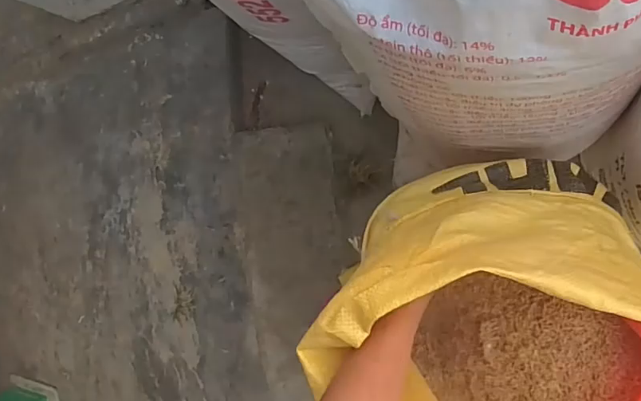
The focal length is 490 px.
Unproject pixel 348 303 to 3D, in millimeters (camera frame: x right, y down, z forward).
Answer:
(22, 84, 395)

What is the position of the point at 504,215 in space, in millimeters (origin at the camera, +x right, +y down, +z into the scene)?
(170, 12, 431)

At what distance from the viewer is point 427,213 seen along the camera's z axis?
0.475 m

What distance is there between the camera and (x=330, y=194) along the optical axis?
1077 millimetres

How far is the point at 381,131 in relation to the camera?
1065 millimetres

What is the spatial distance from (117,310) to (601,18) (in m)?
1.184

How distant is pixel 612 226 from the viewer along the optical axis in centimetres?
43.4

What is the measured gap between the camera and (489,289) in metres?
0.516

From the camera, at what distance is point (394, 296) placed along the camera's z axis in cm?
36.8

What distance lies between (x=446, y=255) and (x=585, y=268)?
0.398 ft

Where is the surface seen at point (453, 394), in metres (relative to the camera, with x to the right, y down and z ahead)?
(0.152, 0.231, 0.534)

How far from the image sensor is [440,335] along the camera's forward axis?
0.581 m

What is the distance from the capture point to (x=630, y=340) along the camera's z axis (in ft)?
1.378

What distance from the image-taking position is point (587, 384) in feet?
1.416
